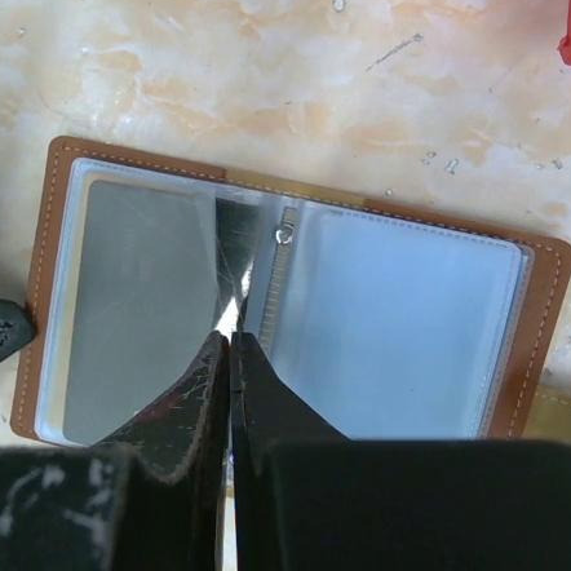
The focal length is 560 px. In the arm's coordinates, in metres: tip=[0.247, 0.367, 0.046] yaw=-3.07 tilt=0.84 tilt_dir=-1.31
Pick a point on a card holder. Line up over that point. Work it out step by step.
Card holder: at (402, 313)
Spot straight below the gripper: (252, 325)
Gap right in the picture: about 0.046 m
Gap up in the picture: about 0.006 m
Picture right, in the arm's axes = (cos(yaw), sin(yaw)) = (cos(-3.07), sin(-3.07)) = (-0.997, -0.072)
Picture up, in the arm's axes = (-sin(yaw), cos(yaw)) = (0.072, -0.997)
Move = gap right * picture right + gap up * picture up = 0.046 * (-0.997, -0.072) + 0.006 * (0.072, -0.997) = (-0.045, -0.009) m
New position = tip + move = (0.247, 0.367) + (-0.045, -0.009) = (0.202, 0.358) m
Distance to move = sqrt((-0.045)^2 + (-0.009)^2) = 0.046 m
Already lined up (within 0.02 m)? 0.046 >= 0.02, so no
